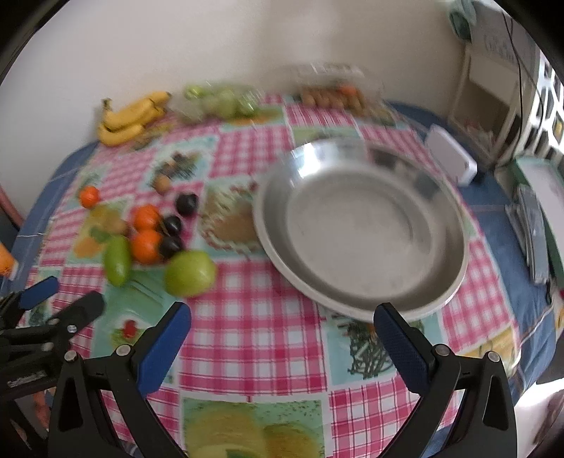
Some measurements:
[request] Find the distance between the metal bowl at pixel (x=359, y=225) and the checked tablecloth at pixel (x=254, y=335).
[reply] about 15.0 centimeters
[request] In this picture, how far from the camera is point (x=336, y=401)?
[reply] about 12.7 centimeters
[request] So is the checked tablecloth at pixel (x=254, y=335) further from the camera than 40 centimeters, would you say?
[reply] no
